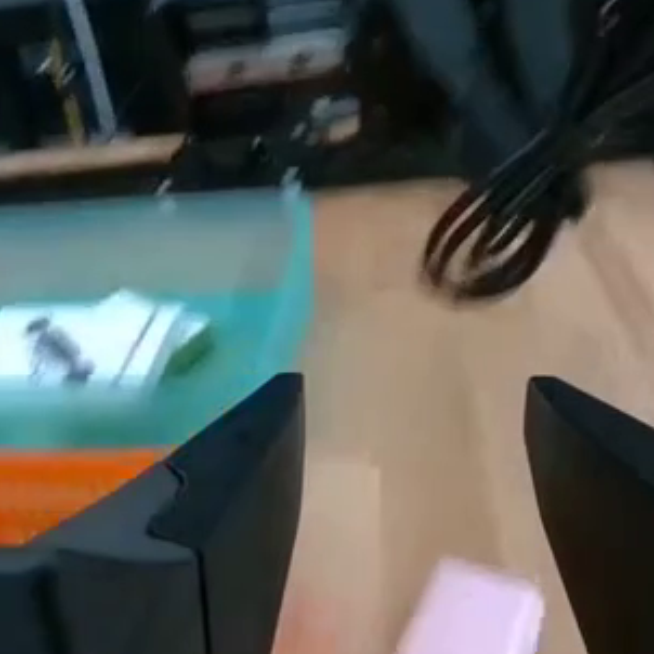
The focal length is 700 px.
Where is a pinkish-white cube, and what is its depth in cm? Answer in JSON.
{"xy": [468, 616], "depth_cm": 23.4}
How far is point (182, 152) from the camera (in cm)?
66.3
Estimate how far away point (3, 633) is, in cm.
3.7
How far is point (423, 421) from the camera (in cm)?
35.4
